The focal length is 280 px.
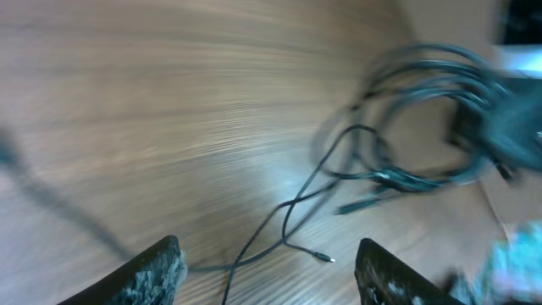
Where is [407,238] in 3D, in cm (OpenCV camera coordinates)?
(25.3, 15.8, 50.7)

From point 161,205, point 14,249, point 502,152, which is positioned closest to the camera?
point 502,152

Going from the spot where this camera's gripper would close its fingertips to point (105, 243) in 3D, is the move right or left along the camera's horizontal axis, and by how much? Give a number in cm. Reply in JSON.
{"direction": "left", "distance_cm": 14.3}

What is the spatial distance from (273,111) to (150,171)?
0.196 m

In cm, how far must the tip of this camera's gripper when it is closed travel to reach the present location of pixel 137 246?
20.4

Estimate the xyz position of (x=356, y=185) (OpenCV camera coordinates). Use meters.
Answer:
(0.145, 0.055, 0.465)

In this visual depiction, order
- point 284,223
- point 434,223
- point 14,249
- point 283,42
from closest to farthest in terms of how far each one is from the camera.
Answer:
1. point 14,249
2. point 284,223
3. point 283,42
4. point 434,223

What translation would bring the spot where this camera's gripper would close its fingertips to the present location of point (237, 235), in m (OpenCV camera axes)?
(-0.038, 0.060, 0.216)

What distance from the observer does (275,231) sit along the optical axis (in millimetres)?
343

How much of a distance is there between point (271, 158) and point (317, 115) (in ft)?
0.441

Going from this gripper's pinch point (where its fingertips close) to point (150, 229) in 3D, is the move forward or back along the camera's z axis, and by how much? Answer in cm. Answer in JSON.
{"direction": "forward", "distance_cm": 16.5}

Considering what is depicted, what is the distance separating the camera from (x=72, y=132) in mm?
247

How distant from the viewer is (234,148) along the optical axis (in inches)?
13.50

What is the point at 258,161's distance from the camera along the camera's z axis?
35.9 cm

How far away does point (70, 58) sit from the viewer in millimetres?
264

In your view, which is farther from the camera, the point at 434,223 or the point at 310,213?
the point at 434,223

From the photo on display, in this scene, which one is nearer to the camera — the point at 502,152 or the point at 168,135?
the point at 502,152

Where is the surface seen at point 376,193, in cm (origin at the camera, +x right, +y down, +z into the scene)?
(18.8, 7.2, 49.2)

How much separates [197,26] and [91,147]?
0.212 m

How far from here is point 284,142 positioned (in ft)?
1.302

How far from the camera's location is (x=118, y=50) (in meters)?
0.294

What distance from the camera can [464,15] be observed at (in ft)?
2.615

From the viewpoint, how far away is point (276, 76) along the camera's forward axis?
428mm

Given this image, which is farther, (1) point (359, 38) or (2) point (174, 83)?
(1) point (359, 38)

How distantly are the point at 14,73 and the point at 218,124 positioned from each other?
7.51 inches

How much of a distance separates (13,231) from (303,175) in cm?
31.0

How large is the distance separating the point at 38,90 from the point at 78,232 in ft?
0.431
